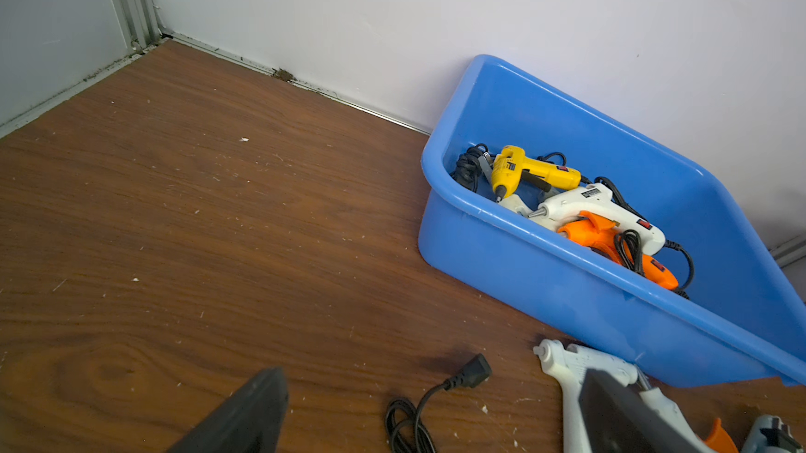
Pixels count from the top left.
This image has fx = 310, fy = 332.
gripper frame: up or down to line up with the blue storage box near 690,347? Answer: It's down.
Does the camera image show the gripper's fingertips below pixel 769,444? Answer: No.
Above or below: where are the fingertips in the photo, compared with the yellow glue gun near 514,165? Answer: The fingertips appear below the yellow glue gun near 514,165 in the photo.
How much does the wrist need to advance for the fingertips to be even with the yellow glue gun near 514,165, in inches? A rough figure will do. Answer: Close to 12 in.
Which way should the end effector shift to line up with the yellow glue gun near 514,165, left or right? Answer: Right.
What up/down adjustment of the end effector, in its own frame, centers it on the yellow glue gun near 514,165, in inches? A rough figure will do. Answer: Shift 2 in down.
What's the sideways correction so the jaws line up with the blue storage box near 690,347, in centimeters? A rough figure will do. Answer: Looks like 23 cm right.
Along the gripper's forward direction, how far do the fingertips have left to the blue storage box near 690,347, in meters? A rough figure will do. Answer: About 0.13 m along the axis.
